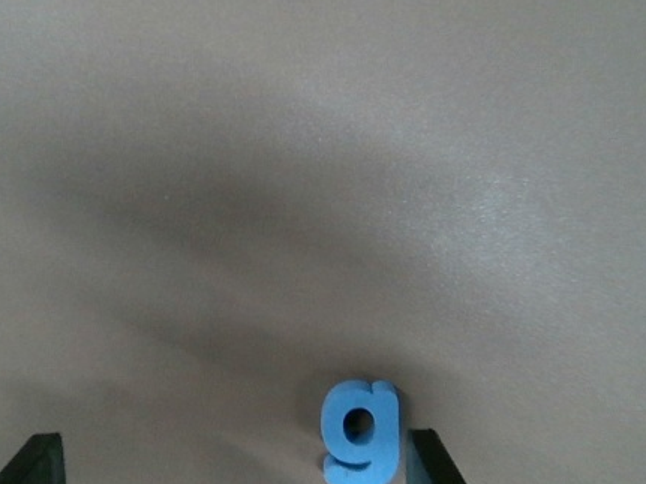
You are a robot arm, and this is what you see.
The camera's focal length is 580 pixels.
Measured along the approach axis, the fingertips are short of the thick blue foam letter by 1.8 centimeters.
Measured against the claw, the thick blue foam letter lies right.
